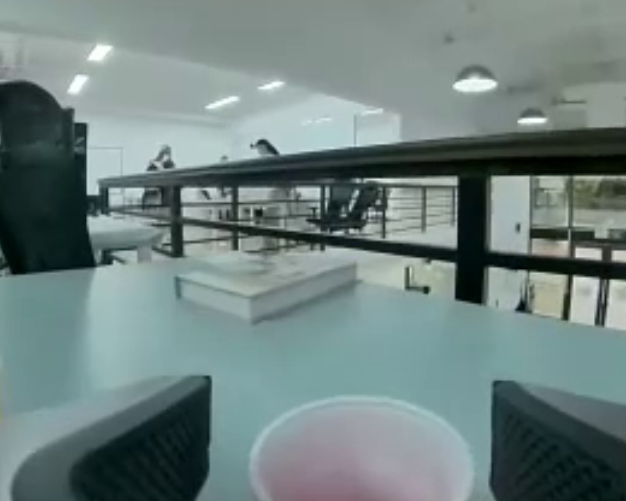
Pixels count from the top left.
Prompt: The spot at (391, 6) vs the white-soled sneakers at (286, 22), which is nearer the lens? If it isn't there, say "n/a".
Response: n/a

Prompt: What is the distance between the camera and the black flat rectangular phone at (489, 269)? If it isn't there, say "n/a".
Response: n/a

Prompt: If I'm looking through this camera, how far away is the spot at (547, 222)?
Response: ~6.62 m

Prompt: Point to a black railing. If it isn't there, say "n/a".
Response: (583, 169)

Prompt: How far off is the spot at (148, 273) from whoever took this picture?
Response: ~0.72 m

